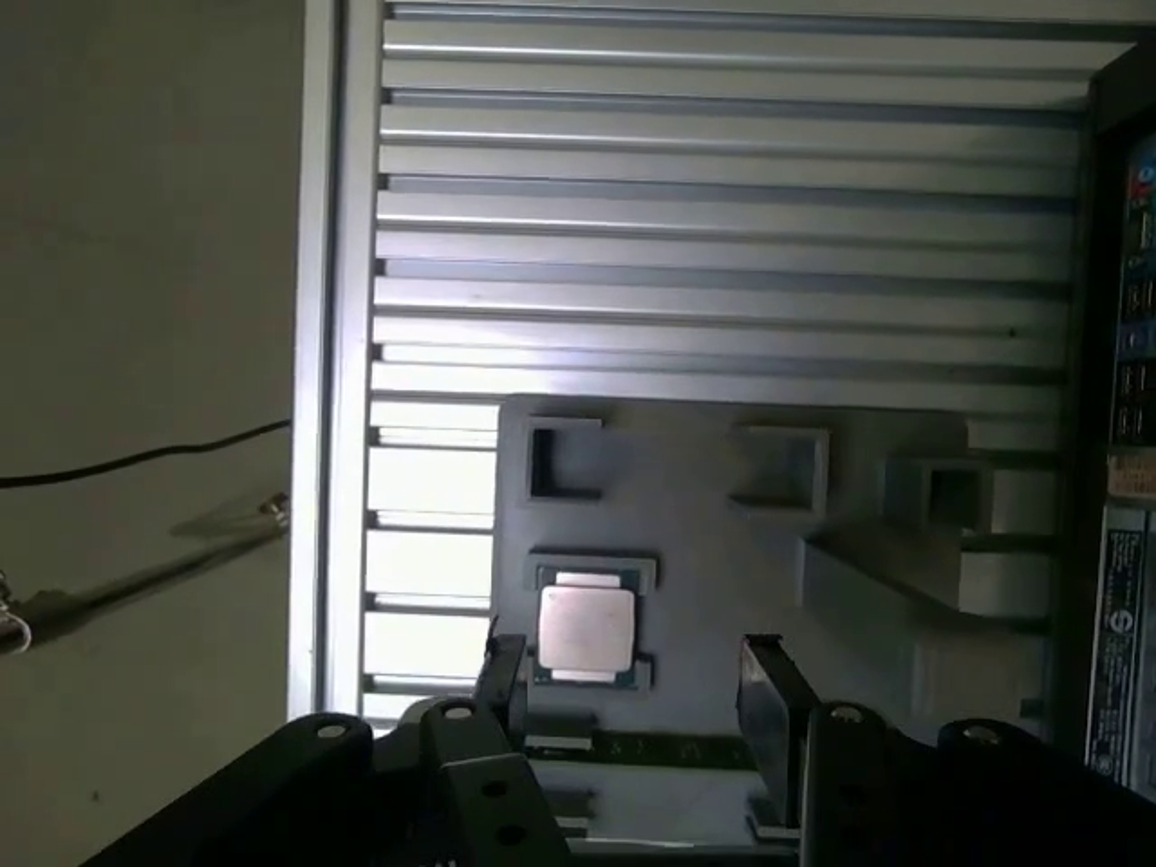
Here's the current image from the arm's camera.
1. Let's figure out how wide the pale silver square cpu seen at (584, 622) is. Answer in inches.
1.6 in
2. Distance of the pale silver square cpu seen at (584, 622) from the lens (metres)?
0.318 m
